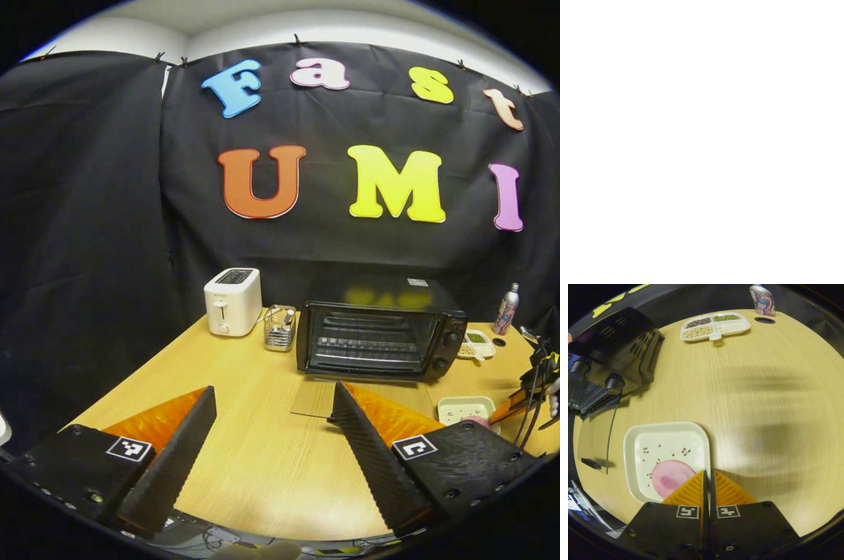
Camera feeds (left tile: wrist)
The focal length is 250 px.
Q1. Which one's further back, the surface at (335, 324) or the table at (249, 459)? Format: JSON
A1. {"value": "surface at (335, 324)"}

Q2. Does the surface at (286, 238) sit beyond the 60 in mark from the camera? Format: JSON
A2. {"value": false}

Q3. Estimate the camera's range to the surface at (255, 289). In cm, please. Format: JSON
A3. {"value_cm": 71.7}

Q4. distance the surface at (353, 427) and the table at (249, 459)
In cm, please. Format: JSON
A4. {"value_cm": 29.8}

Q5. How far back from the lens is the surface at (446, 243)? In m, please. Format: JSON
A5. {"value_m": 0.685}

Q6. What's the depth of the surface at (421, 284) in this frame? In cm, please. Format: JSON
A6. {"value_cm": 51.4}

